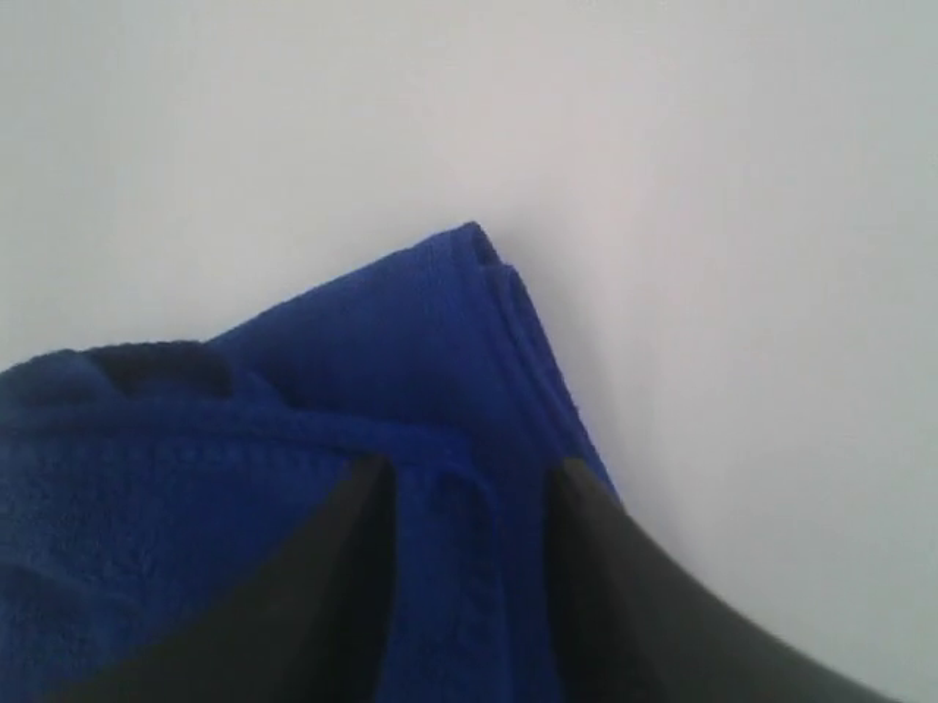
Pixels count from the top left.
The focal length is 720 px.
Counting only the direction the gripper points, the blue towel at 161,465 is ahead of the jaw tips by 1.0 inches.
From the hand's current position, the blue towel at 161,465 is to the left.
